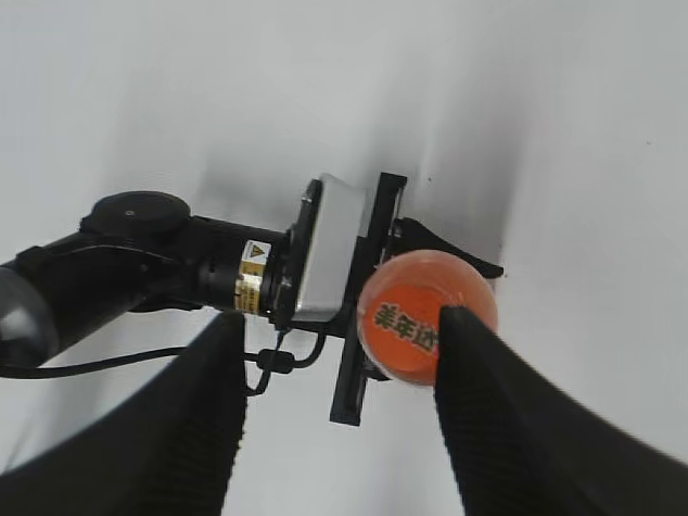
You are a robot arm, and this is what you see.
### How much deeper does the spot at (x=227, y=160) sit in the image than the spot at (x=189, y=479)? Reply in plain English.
The spot at (x=227, y=160) is more remote from the camera than the spot at (x=189, y=479) by 369 mm.

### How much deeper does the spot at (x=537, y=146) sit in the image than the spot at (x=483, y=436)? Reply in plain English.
The spot at (x=537, y=146) is more remote from the camera than the spot at (x=483, y=436) by 293 mm.

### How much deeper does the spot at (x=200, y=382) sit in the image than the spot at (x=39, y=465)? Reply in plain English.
The spot at (x=200, y=382) is more remote from the camera than the spot at (x=39, y=465) by 21 mm.

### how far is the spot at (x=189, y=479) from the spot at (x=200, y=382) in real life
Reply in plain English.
Taking depth into account, the spot at (x=200, y=382) and the spot at (x=189, y=479) are 14 mm apart.

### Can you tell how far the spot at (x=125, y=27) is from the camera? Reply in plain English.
The photo places the spot at (x=125, y=27) at a depth of 480 mm.

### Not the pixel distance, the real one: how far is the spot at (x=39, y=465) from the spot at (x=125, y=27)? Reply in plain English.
Measured in 3D, the distance from the spot at (x=39, y=465) to the spot at (x=125, y=27) is 501 mm.

